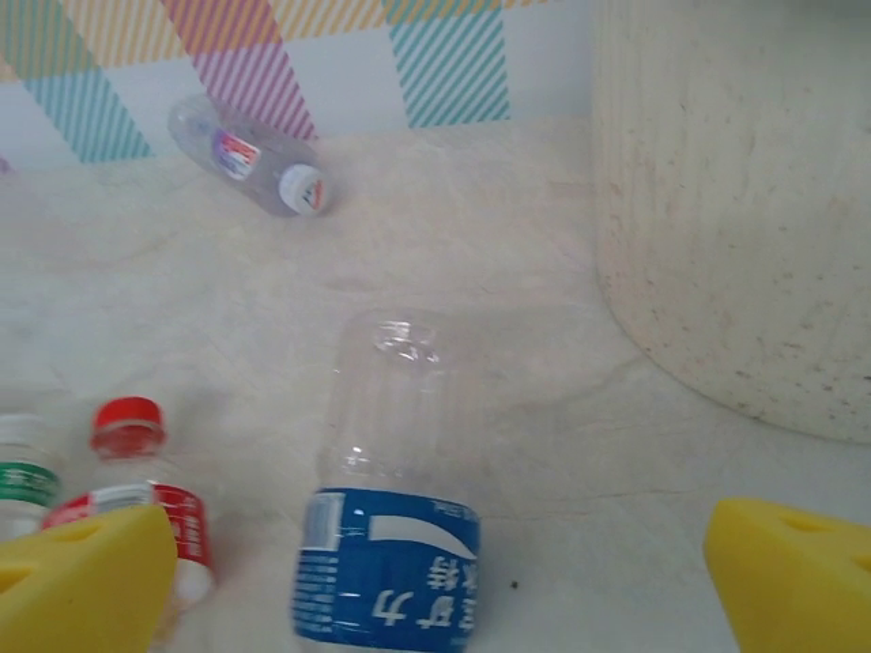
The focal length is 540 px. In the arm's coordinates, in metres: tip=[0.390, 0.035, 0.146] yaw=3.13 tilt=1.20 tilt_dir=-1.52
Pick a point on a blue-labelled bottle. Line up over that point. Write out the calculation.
Blue-labelled bottle: at (395, 476)
Spot straight below the gripper: below the picture
Gap right in the picture ~ -0.027 m
Gap up in the picture ~ 0.051 m
Picture right, in the arm's axes = (cos(yaw), sin(yaw)) = (cos(3.13), sin(3.13)) = (-1.000, 0.012)
Picture up, in the arm's axes = (-sin(yaw), cos(yaw)) = (-0.012, -1.000)
Move = gap right * picture right + gap up * picture up = -0.027 * (-1.000, 0.012) + 0.051 * (-0.012, -1.000) = (0.026, -0.051) m
Target = tip + move = (0.390, 0.035) + (0.026, -0.051) = (0.416, -0.016) m
Distance to move = sqrt(0.026**2 + (-0.051)**2) = 0.057 m
Lined up before moving (within 0.02 m)? 0.057 >= 0.02, so no
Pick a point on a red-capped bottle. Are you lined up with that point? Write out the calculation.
Red-capped bottle: at (136, 470)
Spot straight below the gripper: below the picture
Gap right in the picture ~ -0.164 m
Gap up in the picture ~ 0.084 m
Picture right, in the arm's axes = (cos(yaw), sin(yaw)) = (cos(3.13), sin(3.13)) = (-1.000, 0.012)
Picture up, in the arm's axes = (-sin(yaw), cos(yaw)) = (-0.012, -1.000)
Move = gap right * picture right + gap up * picture up = -0.164 * (-1.000, 0.012) + 0.084 * (-0.012, -1.000) = (0.163, -0.086) m
Target = tip + move = (0.390, 0.035) + (0.163, -0.086) = (0.553, -0.051) m
Distance to move = sqrt(0.163**2 + (-0.086)**2) = 0.184 m
Lined up (within 0.02 m)? 0.184 >= 0.02, so no
